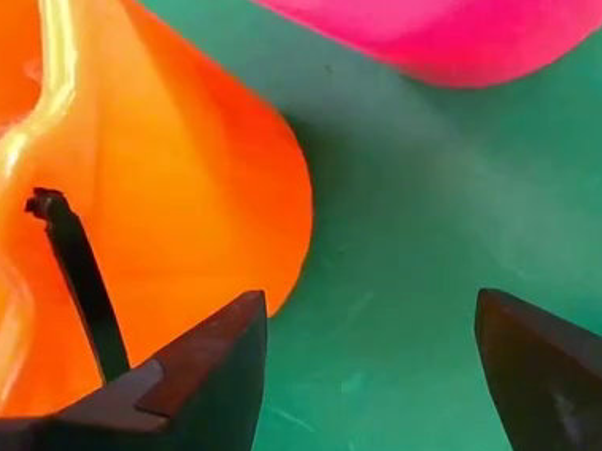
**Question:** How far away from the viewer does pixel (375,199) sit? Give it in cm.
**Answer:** 20.7

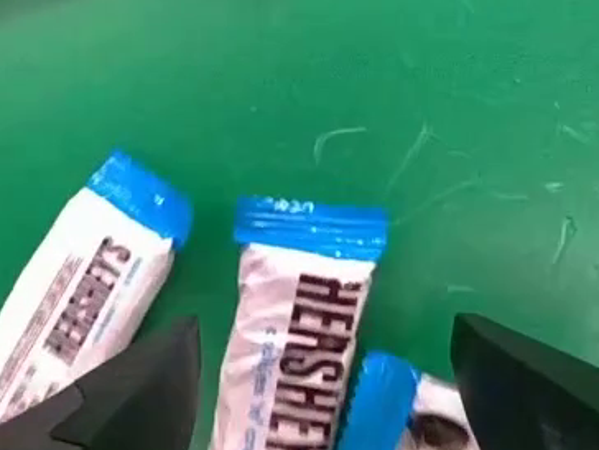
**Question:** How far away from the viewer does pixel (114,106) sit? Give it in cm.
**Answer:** 13.9

